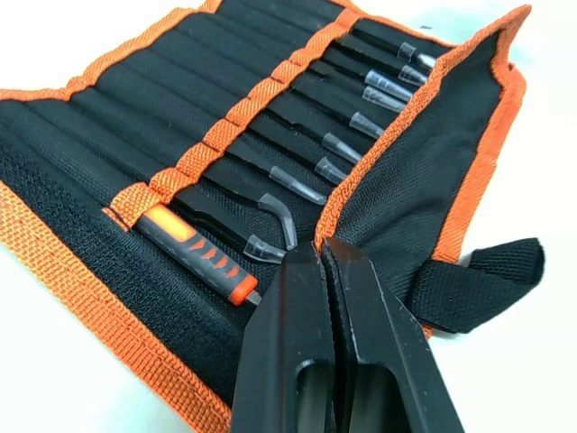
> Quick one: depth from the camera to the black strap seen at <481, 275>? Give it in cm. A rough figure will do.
11 centimetres
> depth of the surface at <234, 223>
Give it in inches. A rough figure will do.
5 inches
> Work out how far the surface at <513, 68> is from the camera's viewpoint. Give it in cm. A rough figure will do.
19 centimetres
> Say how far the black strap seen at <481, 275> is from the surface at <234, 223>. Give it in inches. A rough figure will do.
3 inches
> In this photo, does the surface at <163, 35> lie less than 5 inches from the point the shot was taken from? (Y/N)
N
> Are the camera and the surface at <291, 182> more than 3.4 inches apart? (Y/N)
Y
